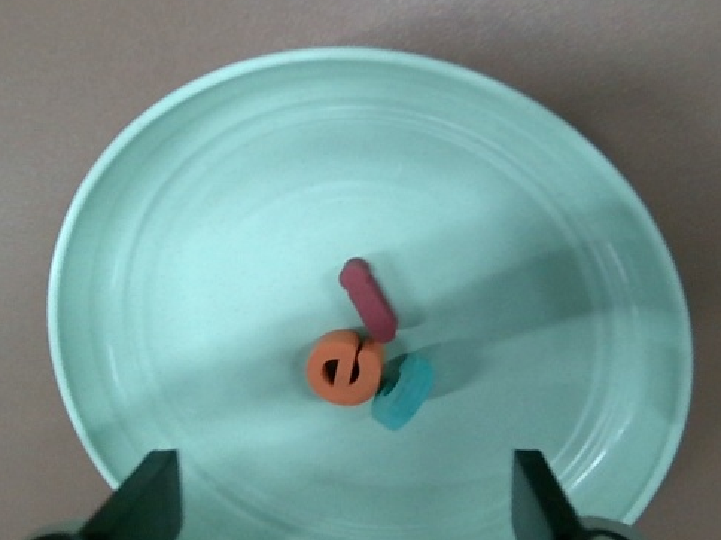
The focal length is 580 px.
**How much approach distance remains between the fingertips and the green plate located at 274,210?**
2.4cm

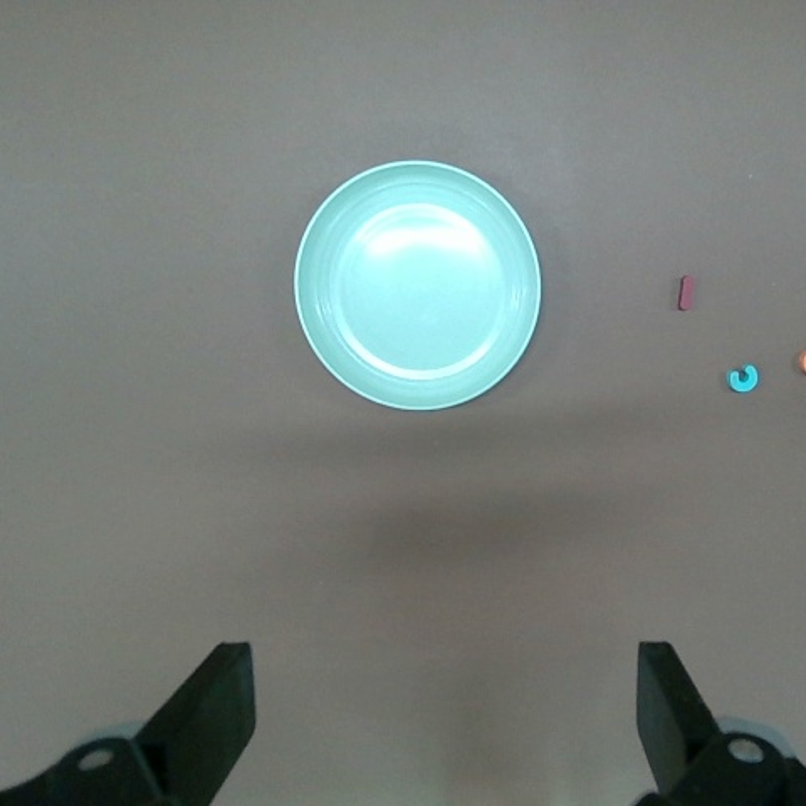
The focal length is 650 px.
**How much approach distance remains between the fingertips and the green plate located at 418,286?**
39.0cm

